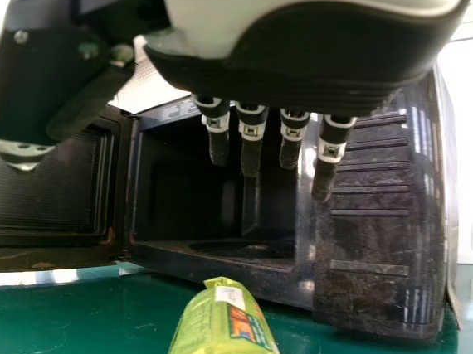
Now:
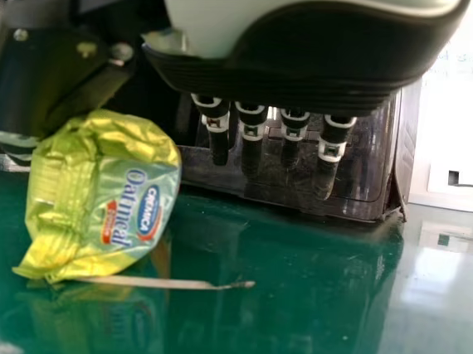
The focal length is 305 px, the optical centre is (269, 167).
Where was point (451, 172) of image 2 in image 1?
out of view
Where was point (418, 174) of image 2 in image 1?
[462, 234]
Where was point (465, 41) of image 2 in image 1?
out of view
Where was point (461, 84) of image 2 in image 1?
out of view
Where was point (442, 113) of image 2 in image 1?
out of view
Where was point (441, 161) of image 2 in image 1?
out of view
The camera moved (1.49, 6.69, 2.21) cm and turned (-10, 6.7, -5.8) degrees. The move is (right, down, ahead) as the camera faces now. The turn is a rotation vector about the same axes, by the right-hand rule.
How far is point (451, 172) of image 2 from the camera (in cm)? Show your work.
In image 1: out of view, so can't triangulate
Depth ≈ 60.8 cm
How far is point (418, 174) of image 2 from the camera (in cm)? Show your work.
In image 1: (462, 234)
Lens distortion: too large to triangulate
Depth ≈ 64.3 cm
